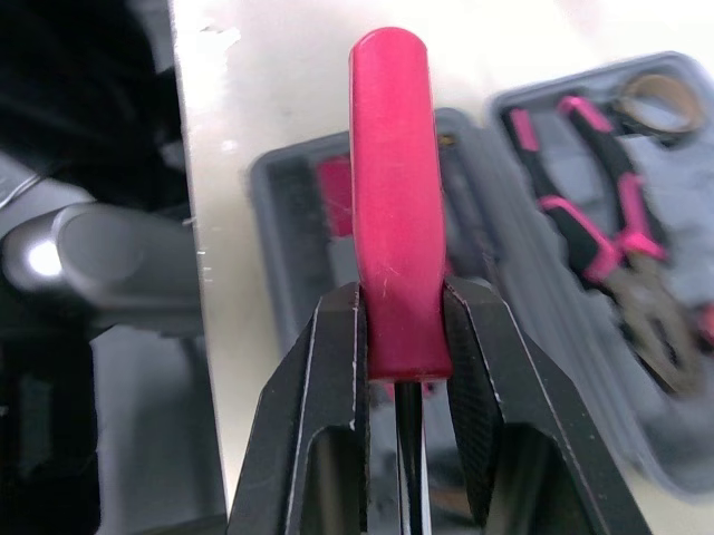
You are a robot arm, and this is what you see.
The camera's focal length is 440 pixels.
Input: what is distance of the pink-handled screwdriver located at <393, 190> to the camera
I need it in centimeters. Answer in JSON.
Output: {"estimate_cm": 9.6}
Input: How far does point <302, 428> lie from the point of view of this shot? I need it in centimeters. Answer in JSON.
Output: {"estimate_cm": 5.8}
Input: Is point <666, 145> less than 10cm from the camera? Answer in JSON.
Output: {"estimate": false}
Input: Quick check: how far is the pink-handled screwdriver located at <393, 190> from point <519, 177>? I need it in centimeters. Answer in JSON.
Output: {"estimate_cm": 12.6}
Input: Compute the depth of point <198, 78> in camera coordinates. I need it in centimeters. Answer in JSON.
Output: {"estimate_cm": 27.1}
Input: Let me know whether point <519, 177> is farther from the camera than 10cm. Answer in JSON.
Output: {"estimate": true}
